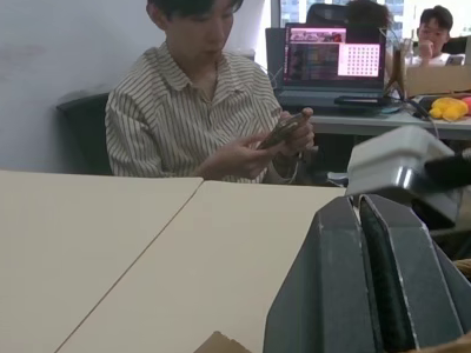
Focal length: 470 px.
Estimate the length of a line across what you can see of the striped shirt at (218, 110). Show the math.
Physical size ≈ 40.9 cm
Edge pixels: (106, 110), (279, 110)
Size in the image = 279 - 106 = 173 px
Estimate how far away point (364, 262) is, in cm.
6.9
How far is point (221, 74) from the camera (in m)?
1.065
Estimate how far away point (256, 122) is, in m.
1.134
